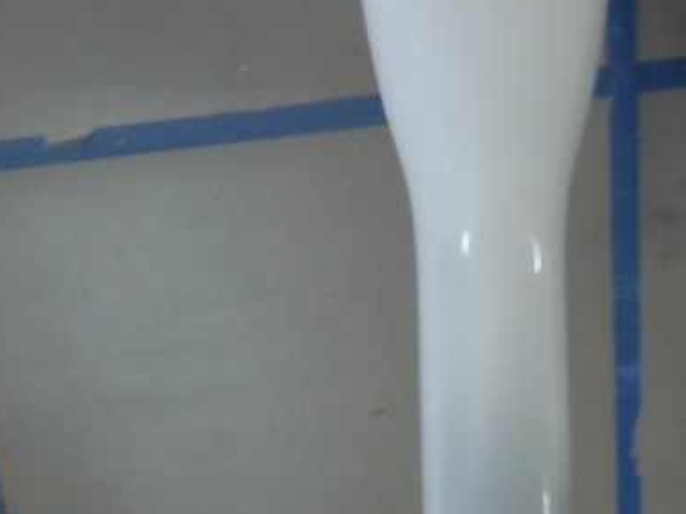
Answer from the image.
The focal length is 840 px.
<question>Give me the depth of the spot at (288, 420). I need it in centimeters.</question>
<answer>31.7cm</answer>
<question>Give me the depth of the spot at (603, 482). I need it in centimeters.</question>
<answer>31.3cm</answer>
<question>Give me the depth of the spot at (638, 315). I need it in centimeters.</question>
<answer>29.3cm</answer>
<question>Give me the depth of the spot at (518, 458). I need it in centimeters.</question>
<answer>12.4cm</answer>
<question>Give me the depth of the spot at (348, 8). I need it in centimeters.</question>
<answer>27.1cm</answer>
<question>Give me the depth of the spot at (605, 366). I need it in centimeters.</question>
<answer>29.9cm</answer>
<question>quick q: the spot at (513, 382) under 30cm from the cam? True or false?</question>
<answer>true</answer>
